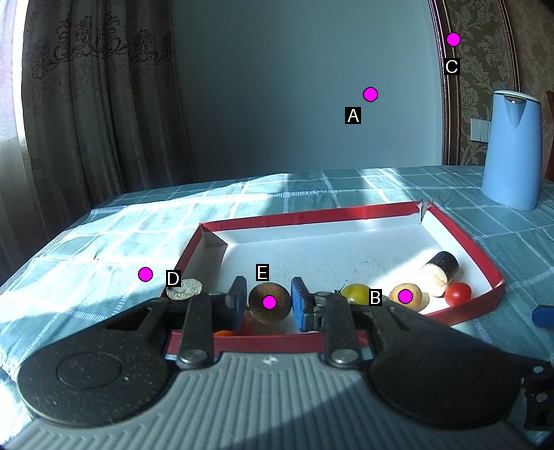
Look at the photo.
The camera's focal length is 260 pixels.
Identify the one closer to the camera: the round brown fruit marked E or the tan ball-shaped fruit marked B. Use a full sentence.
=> Of the round brown fruit marked E and the tan ball-shaped fruit marked B, the one in front from the camera's view is the round brown fruit.
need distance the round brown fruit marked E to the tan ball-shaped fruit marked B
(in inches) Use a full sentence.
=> The round brown fruit marked E and the tan ball-shaped fruit marked B are 5.0 inches apart.
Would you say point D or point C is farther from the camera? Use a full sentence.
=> Measured from the camera, the farther of point D and point C is point C.
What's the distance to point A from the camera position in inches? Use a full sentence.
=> Point A is at a depth of 37.2 inches.
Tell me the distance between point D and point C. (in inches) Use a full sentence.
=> The Euclidean distance from point D to point C measures 47.5 inches.
